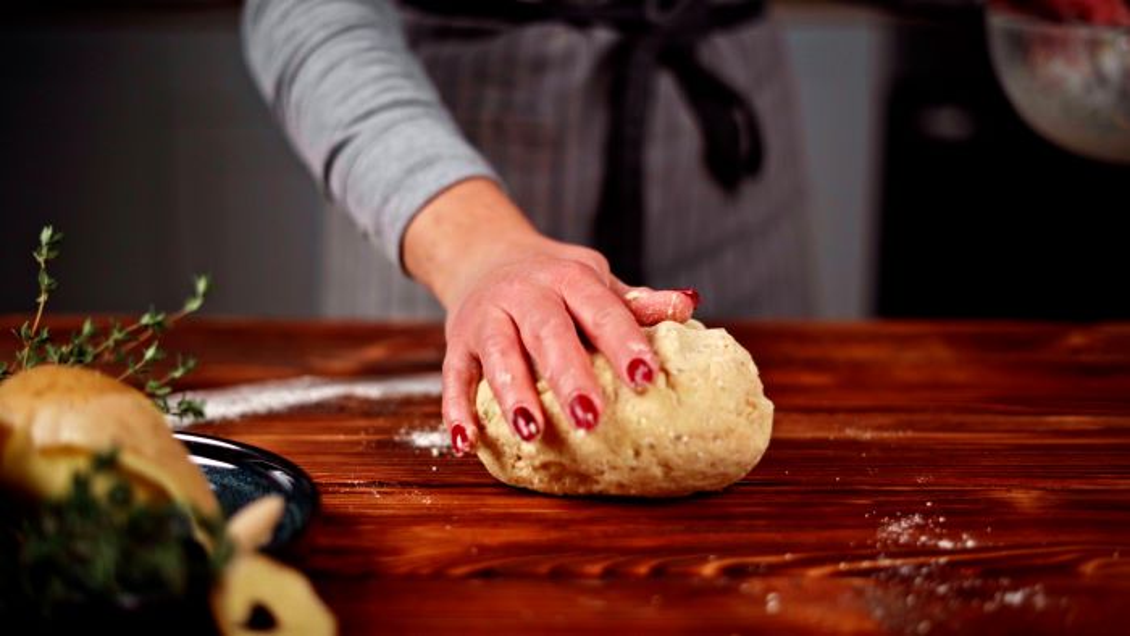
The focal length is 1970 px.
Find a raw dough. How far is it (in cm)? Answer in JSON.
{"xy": [644, 425], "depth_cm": 92.1}
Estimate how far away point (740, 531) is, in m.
0.899
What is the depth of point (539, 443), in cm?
93.1
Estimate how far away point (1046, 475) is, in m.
0.986
